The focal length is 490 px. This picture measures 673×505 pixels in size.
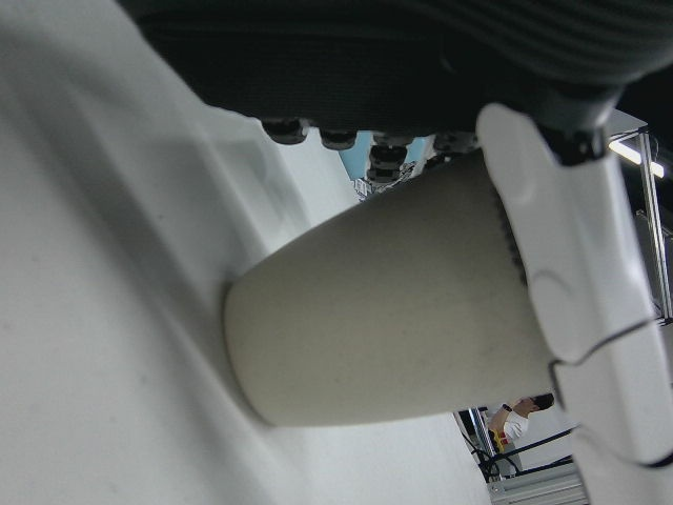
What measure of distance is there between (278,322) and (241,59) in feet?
0.250

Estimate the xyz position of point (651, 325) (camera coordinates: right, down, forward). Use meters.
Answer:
(0.066, 0.016, 0.102)

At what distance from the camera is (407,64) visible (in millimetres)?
89

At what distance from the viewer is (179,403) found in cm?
12.1

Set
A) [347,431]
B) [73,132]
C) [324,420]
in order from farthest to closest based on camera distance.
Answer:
1. [347,431]
2. [324,420]
3. [73,132]

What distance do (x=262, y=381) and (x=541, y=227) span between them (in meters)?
0.092

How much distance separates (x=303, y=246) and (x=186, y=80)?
63mm

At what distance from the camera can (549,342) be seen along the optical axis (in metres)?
0.107

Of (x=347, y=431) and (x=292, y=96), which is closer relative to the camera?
(x=292, y=96)

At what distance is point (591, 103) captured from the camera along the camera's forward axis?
0.079 m

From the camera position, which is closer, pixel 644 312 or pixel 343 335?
pixel 644 312

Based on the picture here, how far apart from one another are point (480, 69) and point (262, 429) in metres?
0.124

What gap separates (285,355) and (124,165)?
0.070 m

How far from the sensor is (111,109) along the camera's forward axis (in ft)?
0.455

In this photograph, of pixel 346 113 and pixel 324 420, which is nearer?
pixel 346 113

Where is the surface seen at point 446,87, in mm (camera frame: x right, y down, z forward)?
(21, -31, 94)

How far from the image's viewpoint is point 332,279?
13.5cm

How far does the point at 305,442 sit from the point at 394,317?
0.276 feet

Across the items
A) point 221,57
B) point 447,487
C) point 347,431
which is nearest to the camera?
point 221,57

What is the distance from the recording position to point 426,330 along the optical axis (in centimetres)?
12.4

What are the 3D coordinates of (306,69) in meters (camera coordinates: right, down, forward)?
(-0.006, -0.034, 0.092)

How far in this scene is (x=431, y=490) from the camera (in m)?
0.371

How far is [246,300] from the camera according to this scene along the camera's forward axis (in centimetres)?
15.2
